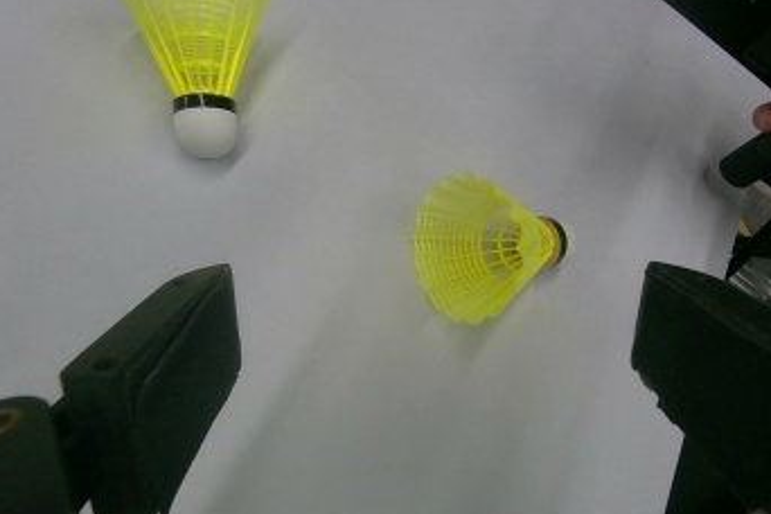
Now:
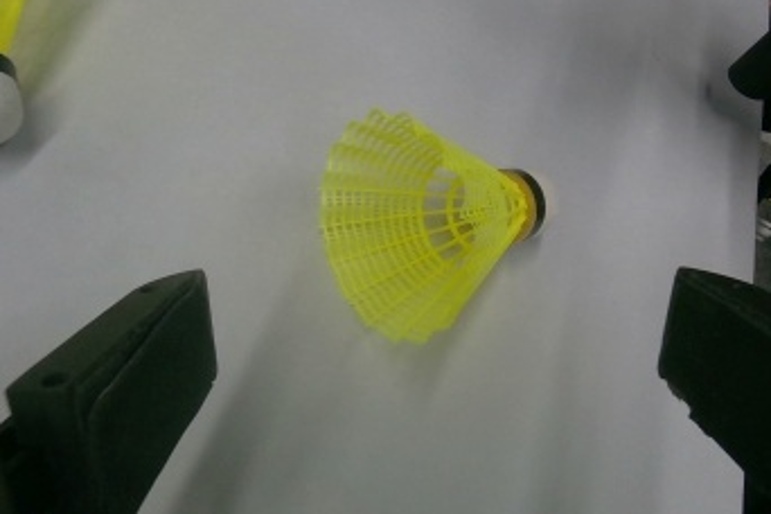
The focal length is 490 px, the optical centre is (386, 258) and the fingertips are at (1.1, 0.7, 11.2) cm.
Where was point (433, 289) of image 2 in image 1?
[483, 292]
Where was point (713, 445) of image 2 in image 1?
[677, 431]
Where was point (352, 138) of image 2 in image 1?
[448, 185]
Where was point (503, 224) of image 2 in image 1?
[538, 255]
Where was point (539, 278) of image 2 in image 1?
[556, 295]
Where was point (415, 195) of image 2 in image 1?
[479, 226]
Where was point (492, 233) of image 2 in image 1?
[530, 260]
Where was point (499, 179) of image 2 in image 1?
[539, 225]
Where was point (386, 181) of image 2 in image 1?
[461, 214]
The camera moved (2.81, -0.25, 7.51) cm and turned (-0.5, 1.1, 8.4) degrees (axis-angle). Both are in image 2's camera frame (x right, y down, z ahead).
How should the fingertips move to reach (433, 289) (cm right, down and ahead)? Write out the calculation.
Match in image 1: (483, 292)
Lens distortion: small
Corrected for the turn = (483, 292) rotated by (0.5, -1.1, -8.4) degrees = (477, 274)
Disparity in x = 477 - 433 = 44 px
Pixels from centre = 477 - 386 = 91 px
Depth = (focal length * move right - pixels from centre * move ahead) / disparity = (490 * 2.81 - 91 * 7.51) / 44 = (1376.9 - 683.41) / 44 = 693.49 / 44 = 15.8 cm
Right of the camera = (x - centre x) * depth / focal length = (433 - 386) * 15.8 / 490 = 1.5 cm
Down from the camera = (y - centre y) * depth / focal length = (289 - 258) * 15.8 / 490 = 1.0 cm
Offset = (right, down, depth) - fingertips = (1.5, 1.0, 15.8) - (1.1, 0.7, 11.2) = (0.4, 0.3, 4.6) cm
Between the fingers? no
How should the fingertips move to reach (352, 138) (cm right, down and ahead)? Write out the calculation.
Match in image 1: (448, 185)
Lens distortion: small
Corrected for the turn = (448, 185) rotated by (0.5, -1.1, -8.4) degrees = (427, 173)
Disparity in x = 427 - 352 = 75 px
Pixels from centre = 427 - 386 = 41 px
Depth = (focal length * move right - pixels from centre * move ahead) / disparity = (490 * 2.81 - 41 * 7.51) / 75 = (1376.9 - 307.91) / 75 = 1068.99 / 75 = 14.3 cm
Right of the camera = (x - centre x) * depth / focal length = (352 - 386) * 14.3 / 490 = -1.0 cm
Down from the camera = (y - centre y) * depth / focal length = (138 - 258) * 14.3 / 490 = -3.5 cm
Offset = (right, down, depth) - fingertips = (-1.0, -3.5, 14.3) - (1.1, 0.7, 11.2) = (-2.1, -4.2, 3.1) cm
Between the fingers? no
